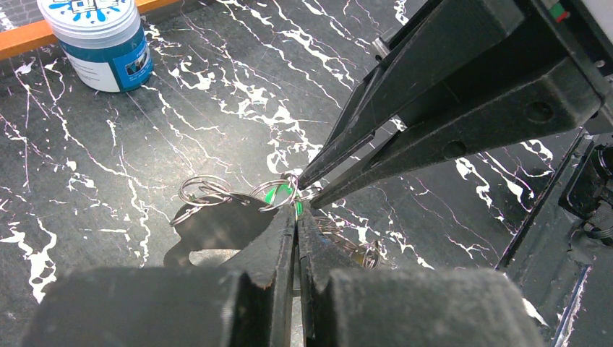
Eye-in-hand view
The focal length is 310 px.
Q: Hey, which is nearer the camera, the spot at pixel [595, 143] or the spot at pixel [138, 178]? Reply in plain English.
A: The spot at pixel [138, 178] is nearer.
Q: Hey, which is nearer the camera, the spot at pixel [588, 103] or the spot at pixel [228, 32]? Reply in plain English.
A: The spot at pixel [588, 103] is nearer.
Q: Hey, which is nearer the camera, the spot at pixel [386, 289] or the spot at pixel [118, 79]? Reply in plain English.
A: The spot at pixel [386, 289] is nearer.
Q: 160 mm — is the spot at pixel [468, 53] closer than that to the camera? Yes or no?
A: Yes
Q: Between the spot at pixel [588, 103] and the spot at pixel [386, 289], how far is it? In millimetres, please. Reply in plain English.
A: I get 113 mm.
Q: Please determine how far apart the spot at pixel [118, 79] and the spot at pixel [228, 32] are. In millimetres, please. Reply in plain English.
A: It's about 130 mm.
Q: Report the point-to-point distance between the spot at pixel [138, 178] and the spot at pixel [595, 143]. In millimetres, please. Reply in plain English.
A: Somewhere around 510 mm.
